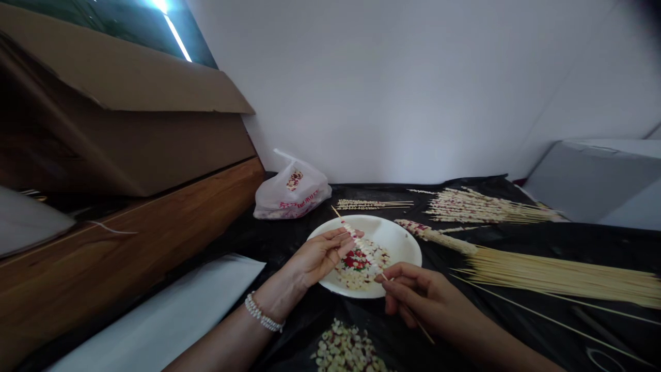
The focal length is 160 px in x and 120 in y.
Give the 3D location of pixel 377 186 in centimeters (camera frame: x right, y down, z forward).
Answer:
(16.6, -0.9, 65.4)

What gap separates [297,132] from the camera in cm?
60.1

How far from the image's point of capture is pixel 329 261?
0.262m

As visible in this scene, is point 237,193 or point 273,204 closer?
point 273,204

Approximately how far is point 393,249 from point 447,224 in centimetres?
19.4

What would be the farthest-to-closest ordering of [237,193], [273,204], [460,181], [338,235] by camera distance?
[460,181] > [237,193] > [273,204] > [338,235]

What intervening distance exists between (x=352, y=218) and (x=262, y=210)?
0.262 m

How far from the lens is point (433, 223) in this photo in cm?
43.3

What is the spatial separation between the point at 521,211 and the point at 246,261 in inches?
26.94

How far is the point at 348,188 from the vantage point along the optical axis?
2.145 ft

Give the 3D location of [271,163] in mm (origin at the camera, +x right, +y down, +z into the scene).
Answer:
(-261, -132, 651)

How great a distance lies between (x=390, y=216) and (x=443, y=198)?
20.1cm

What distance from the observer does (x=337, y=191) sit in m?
0.639

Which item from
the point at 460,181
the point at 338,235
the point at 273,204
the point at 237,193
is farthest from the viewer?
the point at 460,181

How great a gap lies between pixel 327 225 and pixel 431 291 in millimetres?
235

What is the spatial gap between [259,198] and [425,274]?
42.7 centimetres

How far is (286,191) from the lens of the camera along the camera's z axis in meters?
0.433

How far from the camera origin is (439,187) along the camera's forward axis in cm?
60.6

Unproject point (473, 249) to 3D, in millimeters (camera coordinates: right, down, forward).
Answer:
(265, 156, 311)

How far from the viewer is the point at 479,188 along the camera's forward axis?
0.573 m

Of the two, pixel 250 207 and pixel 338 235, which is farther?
pixel 250 207

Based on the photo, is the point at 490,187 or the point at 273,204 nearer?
the point at 273,204

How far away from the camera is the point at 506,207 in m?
0.428
